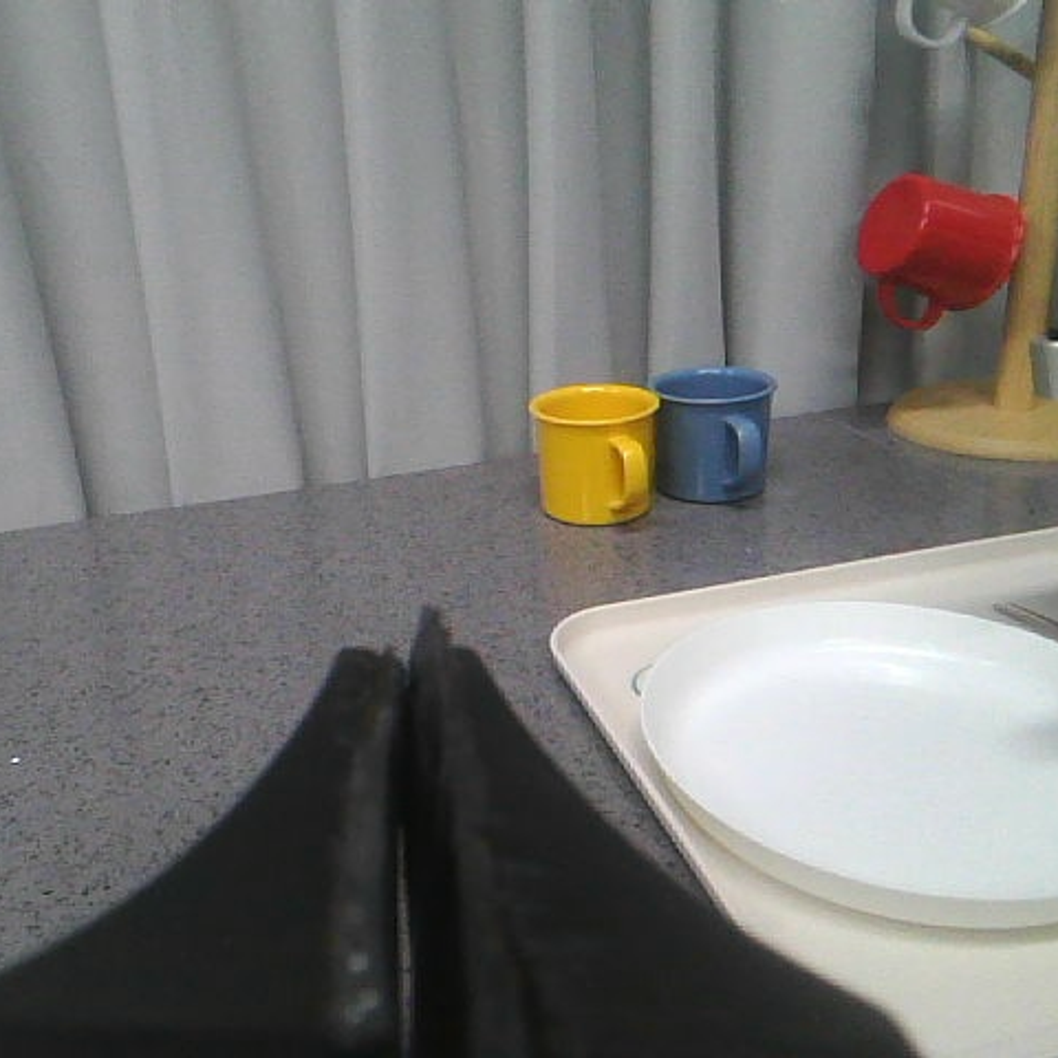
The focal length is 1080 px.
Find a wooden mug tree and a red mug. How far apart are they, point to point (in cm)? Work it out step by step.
Wooden mug tree: at (995, 419), depth: about 73.8 cm
Red mug: at (942, 241), depth: about 67.3 cm
Gap across the image: about 12.6 cm
Depth gap = 73.8 - 67.3 = 6.5 cm
Distance = sqrt(gap across the image^2 + depth gap^2) = sqrt(12.6^2 + 6.5^2) = 14.2 cm
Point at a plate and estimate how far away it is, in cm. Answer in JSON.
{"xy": [907, 761], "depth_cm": 41.2}
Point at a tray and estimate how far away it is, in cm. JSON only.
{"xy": [1023, 992], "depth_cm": 30.9}
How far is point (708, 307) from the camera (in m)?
0.783
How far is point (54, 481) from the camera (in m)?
0.718
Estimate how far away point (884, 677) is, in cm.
46.8
